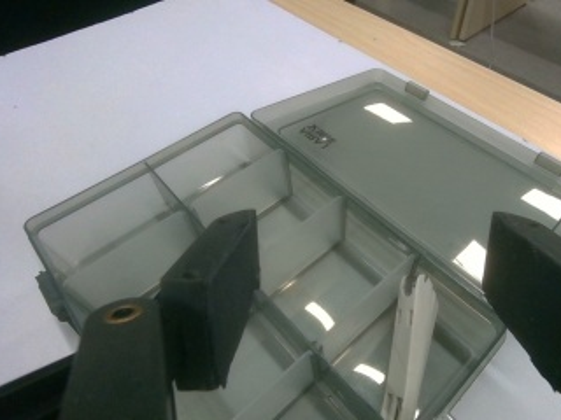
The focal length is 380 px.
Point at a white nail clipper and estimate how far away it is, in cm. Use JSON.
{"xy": [414, 317], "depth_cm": 16.9}
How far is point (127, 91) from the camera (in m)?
0.319
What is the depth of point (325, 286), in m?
0.211
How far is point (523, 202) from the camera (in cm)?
24.5
